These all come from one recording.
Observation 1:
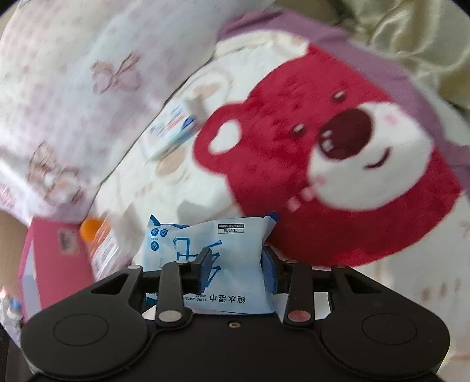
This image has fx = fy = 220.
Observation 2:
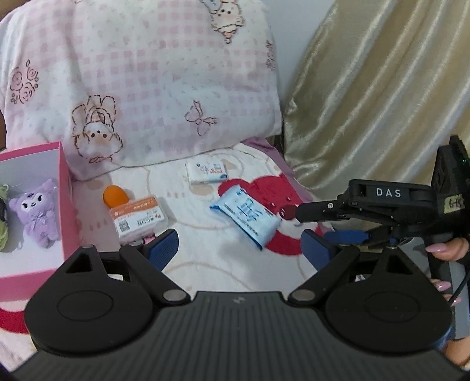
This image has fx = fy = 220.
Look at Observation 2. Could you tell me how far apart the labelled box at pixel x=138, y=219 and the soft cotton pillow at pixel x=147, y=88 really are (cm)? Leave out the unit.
24

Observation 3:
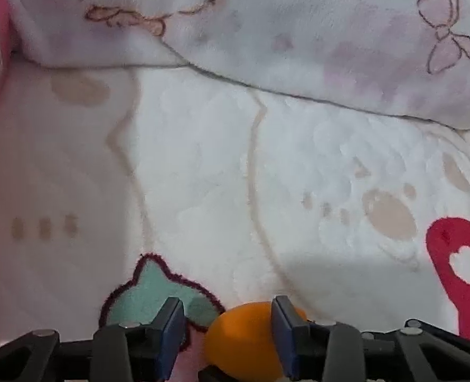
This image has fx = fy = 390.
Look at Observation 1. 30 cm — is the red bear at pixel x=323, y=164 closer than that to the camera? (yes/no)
yes

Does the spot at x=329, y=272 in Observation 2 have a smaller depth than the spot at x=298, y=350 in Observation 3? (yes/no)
yes

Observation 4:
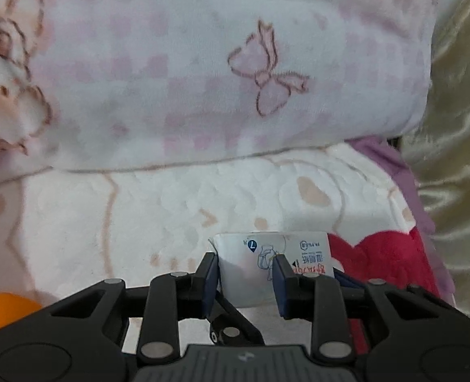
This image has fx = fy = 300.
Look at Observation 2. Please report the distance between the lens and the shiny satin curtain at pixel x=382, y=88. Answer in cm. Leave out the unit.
56

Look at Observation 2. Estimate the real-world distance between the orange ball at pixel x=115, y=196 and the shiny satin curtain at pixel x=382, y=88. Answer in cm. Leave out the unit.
80

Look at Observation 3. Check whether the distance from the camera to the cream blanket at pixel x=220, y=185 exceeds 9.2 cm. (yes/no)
yes

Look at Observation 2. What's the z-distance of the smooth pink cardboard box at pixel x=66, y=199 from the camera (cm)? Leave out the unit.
25

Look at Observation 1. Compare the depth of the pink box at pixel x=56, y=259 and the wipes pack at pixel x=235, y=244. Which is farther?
pink box

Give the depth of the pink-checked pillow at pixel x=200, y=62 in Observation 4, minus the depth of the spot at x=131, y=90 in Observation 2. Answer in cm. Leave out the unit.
-14

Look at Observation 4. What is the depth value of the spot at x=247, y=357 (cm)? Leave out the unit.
6

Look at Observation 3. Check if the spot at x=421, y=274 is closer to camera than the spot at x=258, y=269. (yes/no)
no

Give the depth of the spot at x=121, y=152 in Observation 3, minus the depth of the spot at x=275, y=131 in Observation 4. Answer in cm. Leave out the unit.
-6

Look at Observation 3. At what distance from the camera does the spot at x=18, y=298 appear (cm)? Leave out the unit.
16

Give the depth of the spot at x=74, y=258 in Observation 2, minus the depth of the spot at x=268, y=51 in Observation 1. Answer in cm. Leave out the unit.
-13

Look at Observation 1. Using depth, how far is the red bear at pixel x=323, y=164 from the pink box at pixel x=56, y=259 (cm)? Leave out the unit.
39

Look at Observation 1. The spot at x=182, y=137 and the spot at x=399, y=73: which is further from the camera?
spot at x=182, y=137

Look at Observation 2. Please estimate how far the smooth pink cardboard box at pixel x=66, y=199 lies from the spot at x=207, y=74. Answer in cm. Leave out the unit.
35

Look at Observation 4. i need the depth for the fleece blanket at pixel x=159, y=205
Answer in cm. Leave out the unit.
23

